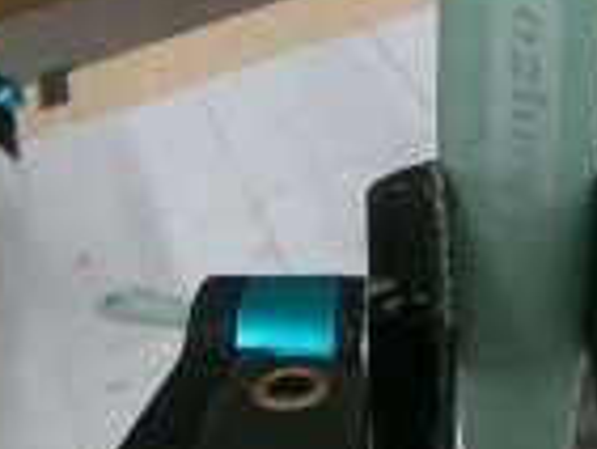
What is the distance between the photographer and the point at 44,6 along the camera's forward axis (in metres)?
2.042

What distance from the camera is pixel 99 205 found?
1.906 ft

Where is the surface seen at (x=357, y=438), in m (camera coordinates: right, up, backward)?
(0.004, -0.014, -0.062)

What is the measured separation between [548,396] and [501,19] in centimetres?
5.2

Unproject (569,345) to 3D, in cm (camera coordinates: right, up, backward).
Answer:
(3.4, -1.5, -11.3)

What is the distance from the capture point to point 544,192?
0.325 ft

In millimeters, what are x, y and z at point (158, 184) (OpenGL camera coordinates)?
(-83, 25, -582)

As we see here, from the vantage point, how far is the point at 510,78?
9.4cm

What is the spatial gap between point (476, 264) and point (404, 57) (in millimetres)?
537

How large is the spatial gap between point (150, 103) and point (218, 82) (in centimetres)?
4.8

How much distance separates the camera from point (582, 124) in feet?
0.314

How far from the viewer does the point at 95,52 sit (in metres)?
1.879

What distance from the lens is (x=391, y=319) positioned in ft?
0.247

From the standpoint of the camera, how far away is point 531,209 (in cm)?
10.1

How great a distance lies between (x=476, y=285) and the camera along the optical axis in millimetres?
108

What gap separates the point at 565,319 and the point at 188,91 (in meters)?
0.555

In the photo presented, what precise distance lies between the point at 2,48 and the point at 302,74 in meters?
1.459
